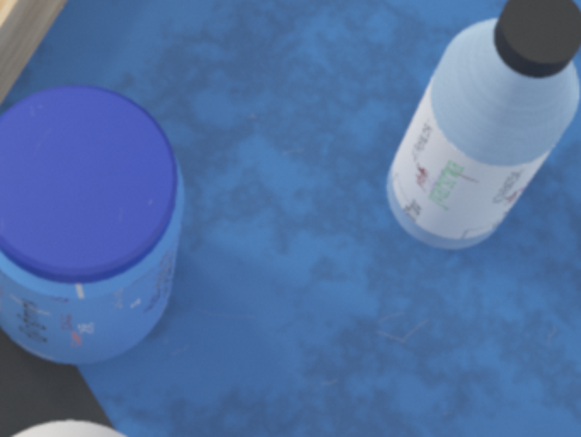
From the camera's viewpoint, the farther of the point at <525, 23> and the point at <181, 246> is the point at <181, 246>.
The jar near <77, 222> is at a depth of 60.0 centimetres.
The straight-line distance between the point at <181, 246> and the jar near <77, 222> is 13.5 centimetres.
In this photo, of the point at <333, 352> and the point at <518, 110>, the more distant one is the point at <333, 352>.
